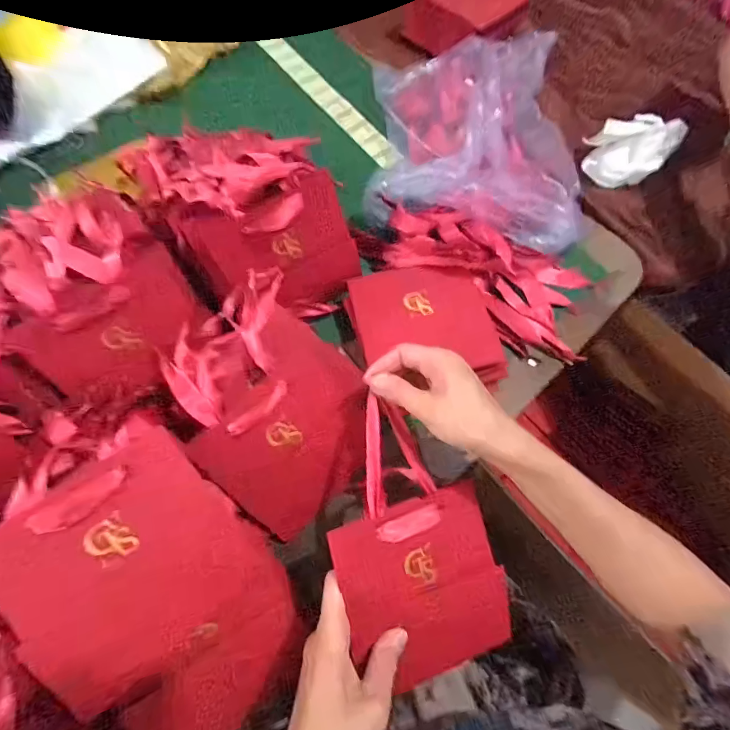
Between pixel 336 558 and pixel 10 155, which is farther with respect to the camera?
pixel 10 155

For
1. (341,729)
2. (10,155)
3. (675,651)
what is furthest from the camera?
(10,155)

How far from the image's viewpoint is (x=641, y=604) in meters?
0.318

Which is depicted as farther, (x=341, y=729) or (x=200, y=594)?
(x=200, y=594)

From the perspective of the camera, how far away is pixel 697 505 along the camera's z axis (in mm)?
691

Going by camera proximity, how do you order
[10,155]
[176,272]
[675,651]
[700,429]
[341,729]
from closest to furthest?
[341,729] → [675,651] → [176,272] → [10,155] → [700,429]

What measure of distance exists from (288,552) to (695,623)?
0.324 m

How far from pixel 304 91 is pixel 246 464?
0.561m

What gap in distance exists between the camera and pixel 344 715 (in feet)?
0.840

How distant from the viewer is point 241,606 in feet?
1.111

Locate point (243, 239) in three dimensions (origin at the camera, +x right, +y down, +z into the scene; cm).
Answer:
(-11.6, -12.1, 38.1)

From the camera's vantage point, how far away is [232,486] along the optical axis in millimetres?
351

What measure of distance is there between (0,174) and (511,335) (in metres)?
0.673

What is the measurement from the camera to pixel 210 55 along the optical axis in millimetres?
610

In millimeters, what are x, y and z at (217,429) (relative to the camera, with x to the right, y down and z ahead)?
(-129, 56, 346)

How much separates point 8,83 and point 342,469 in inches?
26.46

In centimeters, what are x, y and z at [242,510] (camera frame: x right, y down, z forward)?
(-11.0, 13.0, 35.3)

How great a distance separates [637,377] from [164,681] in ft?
2.503

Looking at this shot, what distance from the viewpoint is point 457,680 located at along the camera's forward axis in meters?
0.406

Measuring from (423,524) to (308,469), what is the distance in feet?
0.392

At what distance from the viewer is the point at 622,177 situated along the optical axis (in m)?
0.539

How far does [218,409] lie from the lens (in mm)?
350

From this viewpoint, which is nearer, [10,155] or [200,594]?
[200,594]
